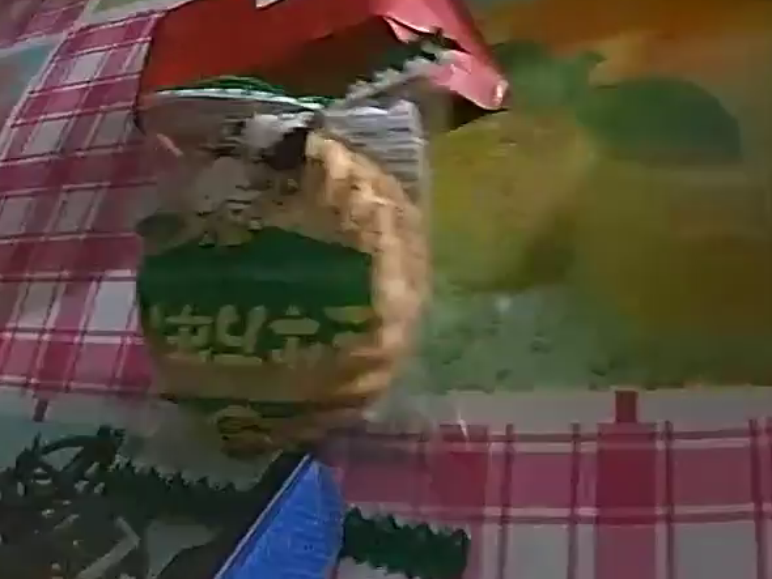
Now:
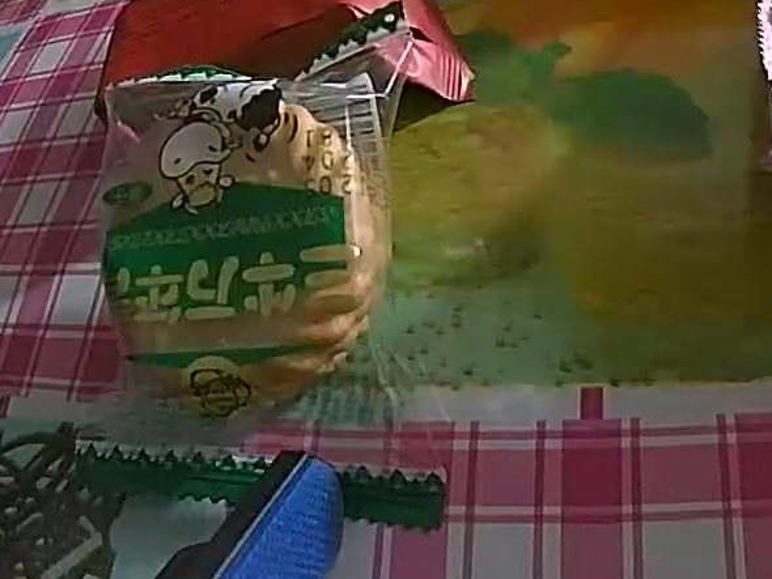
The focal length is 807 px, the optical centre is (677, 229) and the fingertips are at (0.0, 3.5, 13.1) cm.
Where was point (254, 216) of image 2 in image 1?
[281, 264]
